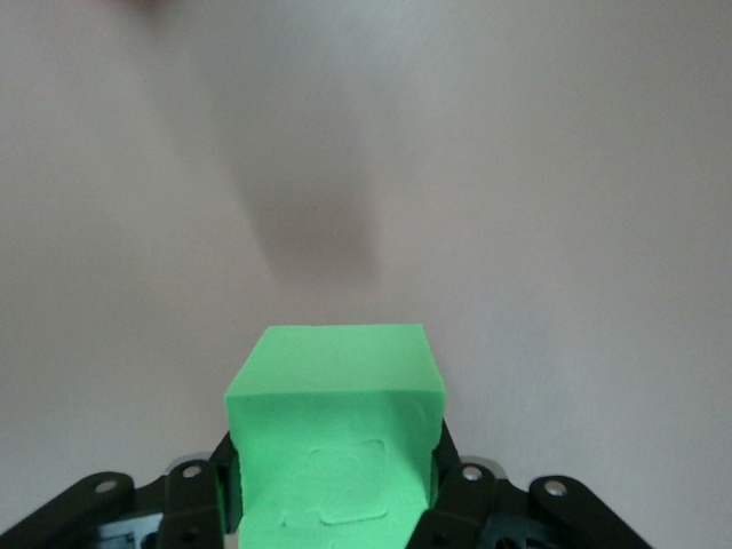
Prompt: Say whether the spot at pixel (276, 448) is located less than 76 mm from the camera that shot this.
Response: no

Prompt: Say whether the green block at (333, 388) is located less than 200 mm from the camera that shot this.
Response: yes

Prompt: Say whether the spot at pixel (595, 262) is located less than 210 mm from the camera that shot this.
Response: no

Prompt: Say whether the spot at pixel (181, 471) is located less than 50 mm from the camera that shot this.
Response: no

